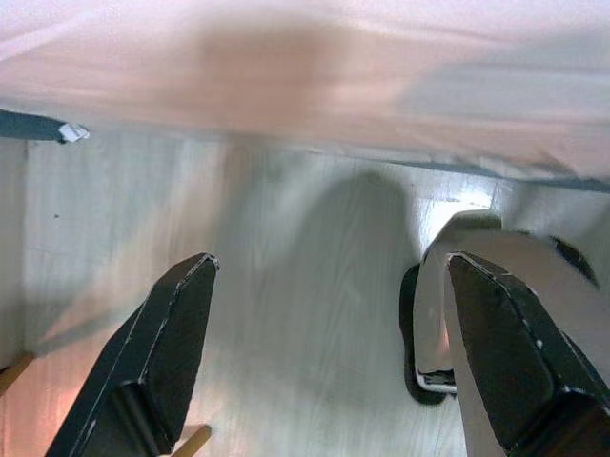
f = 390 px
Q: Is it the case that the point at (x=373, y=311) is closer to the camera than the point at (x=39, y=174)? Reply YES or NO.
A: YES
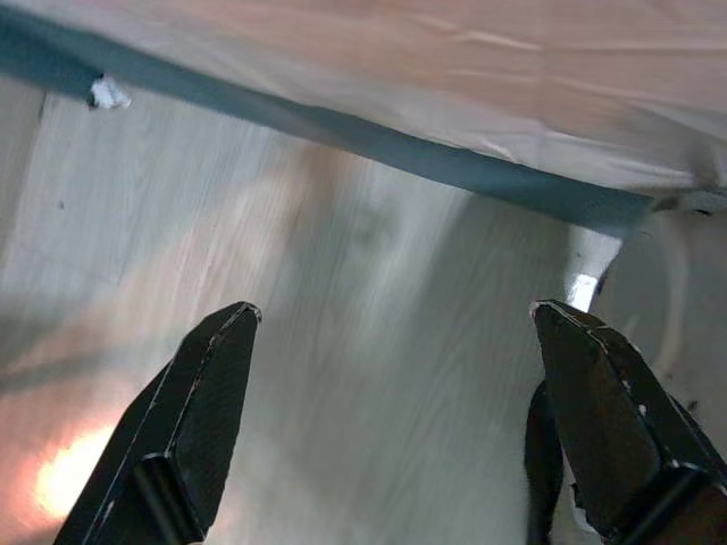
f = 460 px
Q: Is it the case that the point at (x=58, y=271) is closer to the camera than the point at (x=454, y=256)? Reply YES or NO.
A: NO
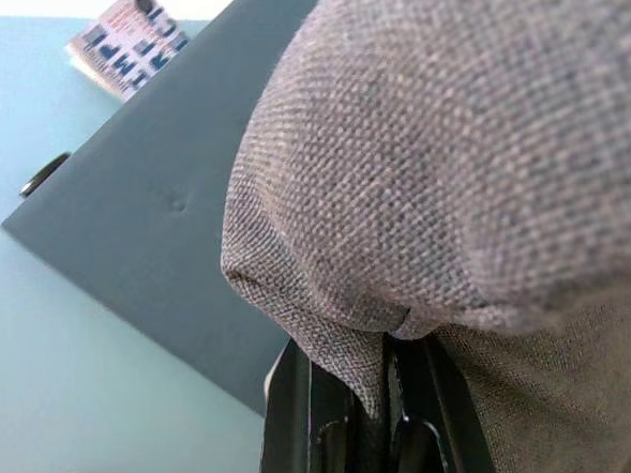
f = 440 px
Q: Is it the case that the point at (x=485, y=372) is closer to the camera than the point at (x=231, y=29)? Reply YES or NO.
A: YES
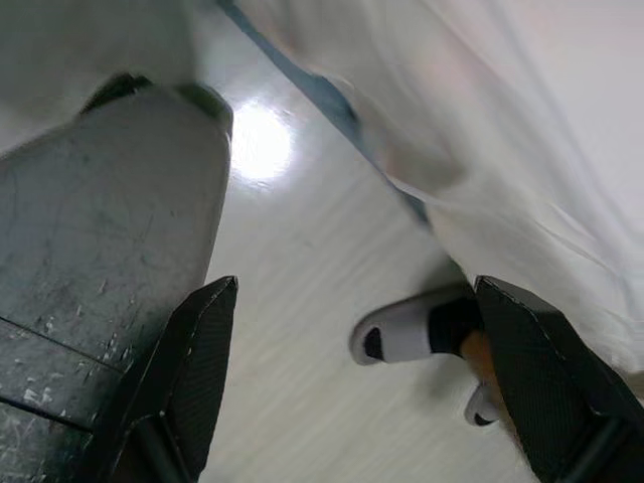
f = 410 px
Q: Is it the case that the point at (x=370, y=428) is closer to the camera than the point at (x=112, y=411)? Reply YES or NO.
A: NO
